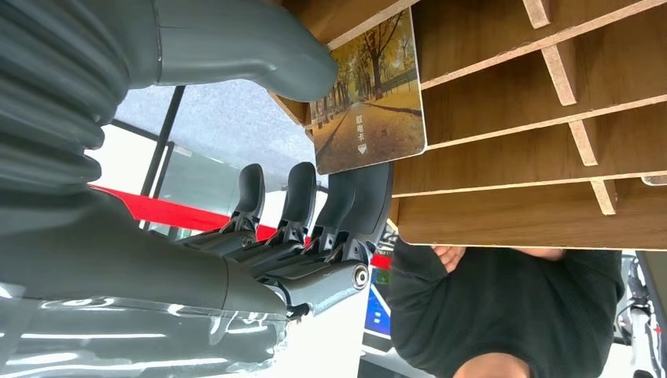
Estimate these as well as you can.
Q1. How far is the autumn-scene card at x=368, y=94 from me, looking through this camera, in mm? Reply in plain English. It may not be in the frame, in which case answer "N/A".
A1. Roughly 110 millimetres.

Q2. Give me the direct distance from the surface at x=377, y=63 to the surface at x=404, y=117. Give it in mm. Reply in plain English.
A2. About 21 millimetres.

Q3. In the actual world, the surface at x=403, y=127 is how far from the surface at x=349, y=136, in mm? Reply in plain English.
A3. ~23 millimetres

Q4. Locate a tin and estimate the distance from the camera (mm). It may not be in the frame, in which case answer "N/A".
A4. N/A

